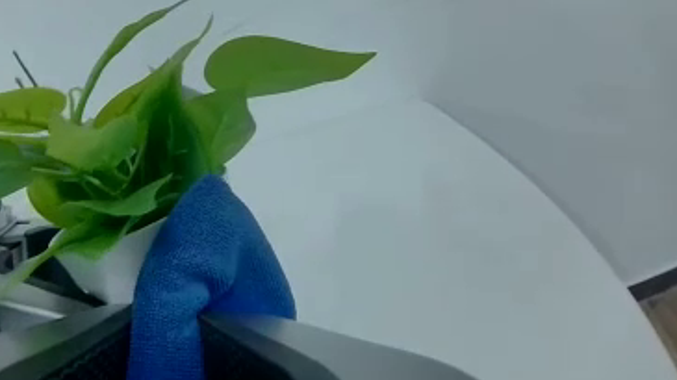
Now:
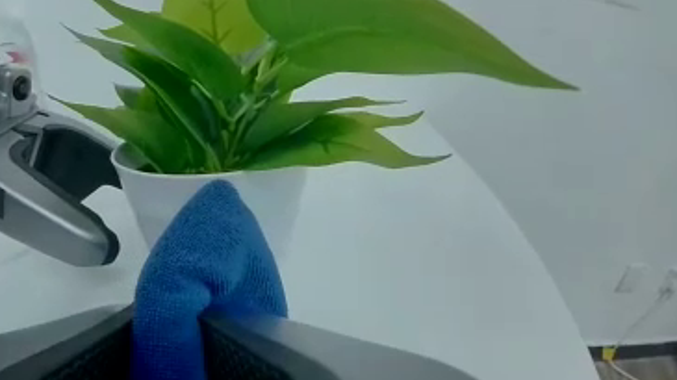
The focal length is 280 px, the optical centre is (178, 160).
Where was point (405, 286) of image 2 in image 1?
[426, 295]
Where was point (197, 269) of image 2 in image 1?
on the gripper
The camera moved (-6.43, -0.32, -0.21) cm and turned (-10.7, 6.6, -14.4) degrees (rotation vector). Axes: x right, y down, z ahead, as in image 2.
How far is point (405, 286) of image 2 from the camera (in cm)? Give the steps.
Match in image 1: (426, 295)
Lens distortion: too large to triangulate
Depth by eye: about 19.9 cm
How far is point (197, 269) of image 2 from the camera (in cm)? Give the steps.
Match in image 1: it moves with the camera, so can't triangulate
Depth by eye: about 9.3 cm
